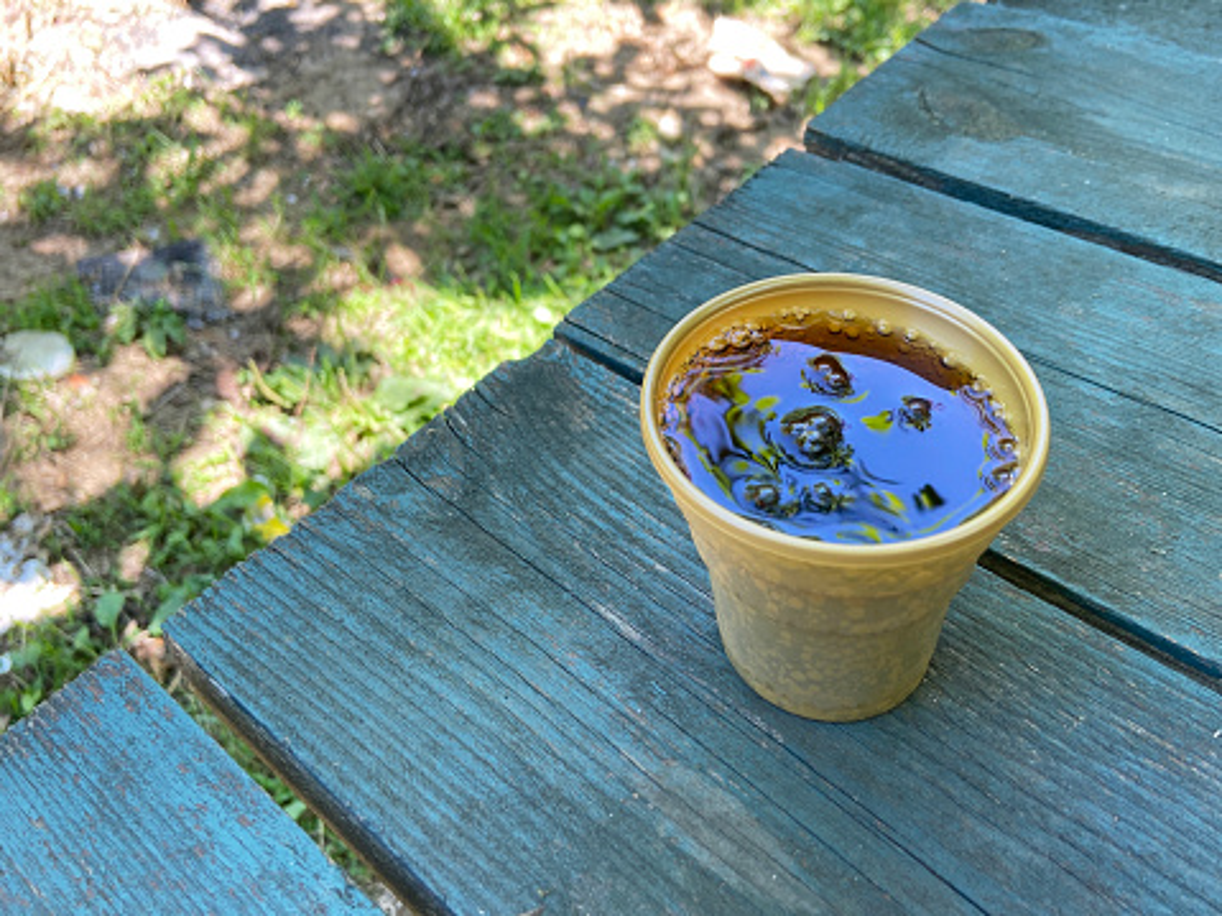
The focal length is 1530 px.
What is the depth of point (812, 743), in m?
0.339
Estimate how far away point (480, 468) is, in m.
0.395
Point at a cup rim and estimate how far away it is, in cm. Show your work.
Location: (850, 549)
Opposite edges: (641, 396), (1044, 447)
Apparent size = sqrt((1044 - 641)^2 + (447 - 396)^2) = 406 px
Physical size: about 7.8 cm
Distance from the camera = focal length * physical size / apparent size = 1530 * 7.8 / 406 = 29.4 cm
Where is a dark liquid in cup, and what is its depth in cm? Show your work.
Location: (838, 429)
Opposite edges: (667, 401), (1016, 460)
Apparent size = sqrt((1016 - 667)^2 + (460 - 401)^2) = 354 px
Physical size: about 7.6 cm
Distance from the camera = focal length * physical size / apparent size = 1530 * 7.6 / 354 = 32.8 cm
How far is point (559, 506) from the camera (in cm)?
38.6
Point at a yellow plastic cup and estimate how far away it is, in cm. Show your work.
Location: (820, 585)
Opposite edges: (815, 718), (876, 279)
Apparent size = sqrt((876 - 815)^2 + (718 - 279)^2) = 443 px
Physical size: about 9.3 cm
Distance from the camera = focal length * physical size / apparent size = 1530 * 9.3 / 443 = 32.1 cm
